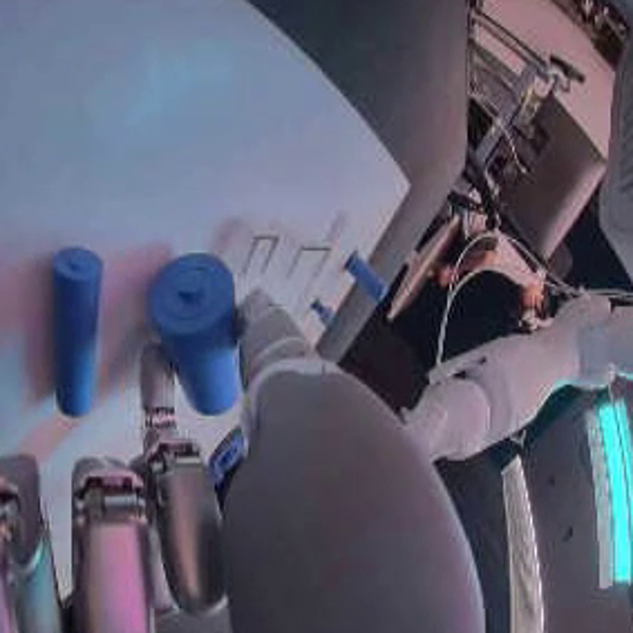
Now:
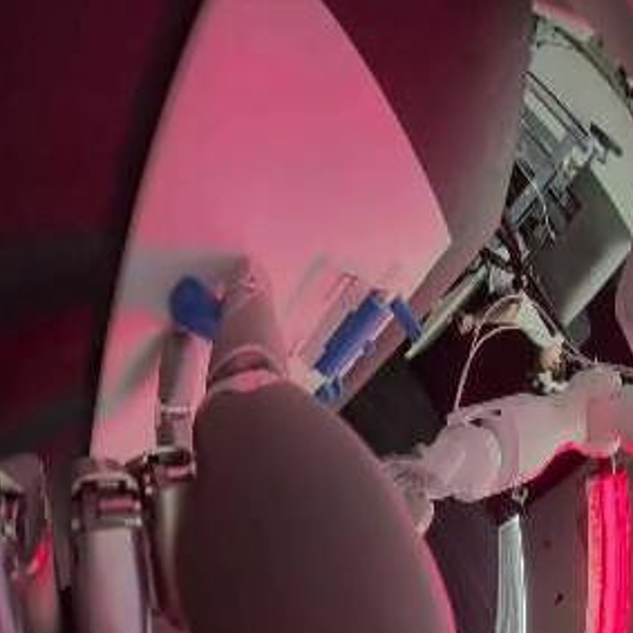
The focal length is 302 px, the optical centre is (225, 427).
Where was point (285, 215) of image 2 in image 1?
[153, 196]
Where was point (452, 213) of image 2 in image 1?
[403, 156]
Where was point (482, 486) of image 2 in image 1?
[473, 441]
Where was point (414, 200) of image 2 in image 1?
[345, 144]
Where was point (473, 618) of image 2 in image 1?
[483, 569]
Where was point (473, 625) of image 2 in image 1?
[484, 575]
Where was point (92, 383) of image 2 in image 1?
out of view
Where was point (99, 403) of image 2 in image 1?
out of view
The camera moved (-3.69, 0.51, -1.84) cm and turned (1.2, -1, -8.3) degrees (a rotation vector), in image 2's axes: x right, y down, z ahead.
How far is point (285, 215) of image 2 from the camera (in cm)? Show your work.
Same point in image 1: (153, 196)
Lens distortion: too large to triangulate
Estimated depth: about 10.7 cm
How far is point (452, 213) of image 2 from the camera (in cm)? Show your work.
Same point in image 1: (403, 156)
Lens distortion: too large to triangulate
Estimated depth: about 22.0 cm
